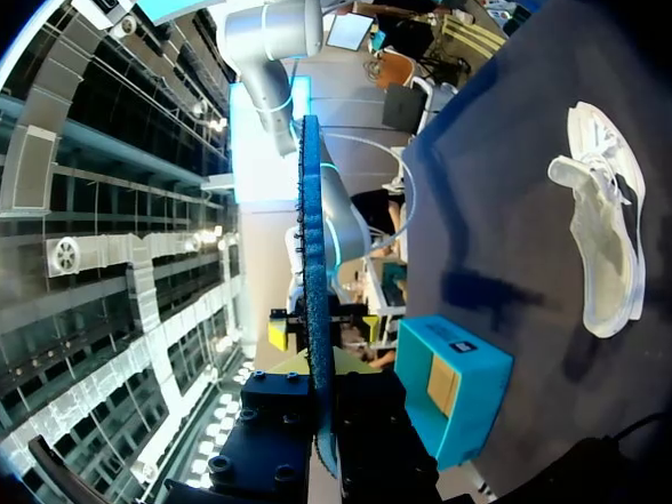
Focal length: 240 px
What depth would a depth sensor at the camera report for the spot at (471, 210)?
0.538 meters.

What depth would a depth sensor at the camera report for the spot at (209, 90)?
4.926 meters.

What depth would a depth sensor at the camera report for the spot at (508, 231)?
0.406 meters.

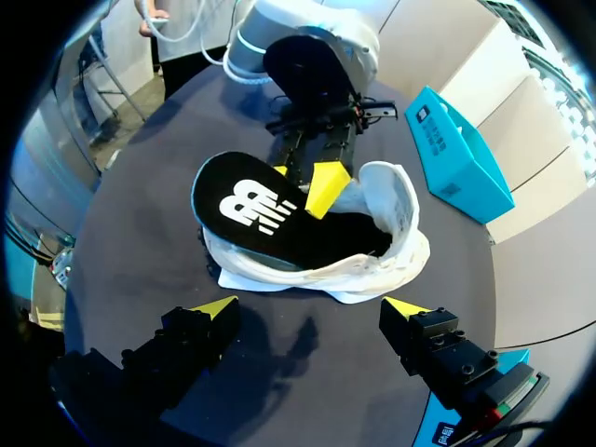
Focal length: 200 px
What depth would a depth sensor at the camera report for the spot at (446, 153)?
0.344 meters.

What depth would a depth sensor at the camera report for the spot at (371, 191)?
0.156 meters.

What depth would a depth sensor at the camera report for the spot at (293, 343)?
0.203 meters.

